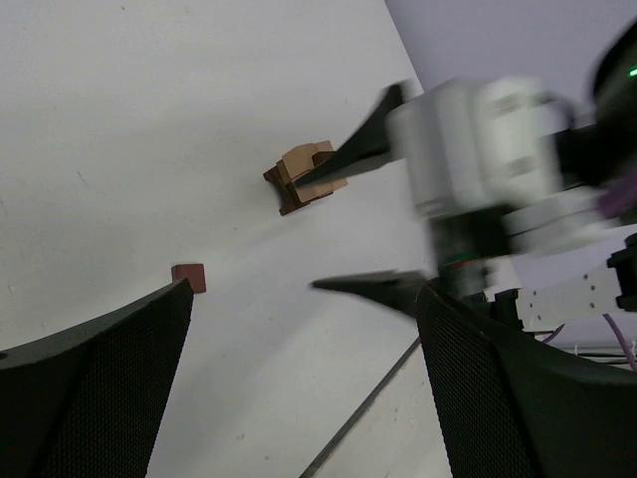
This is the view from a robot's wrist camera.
Q: The reddish-brown cube at 195,271 left of the gripper?
A: yes
Q: How far in the gripper's pointing direction does the reddish-brown cube at 195,271 lie beyond the fingertips?
A: 5.6 inches
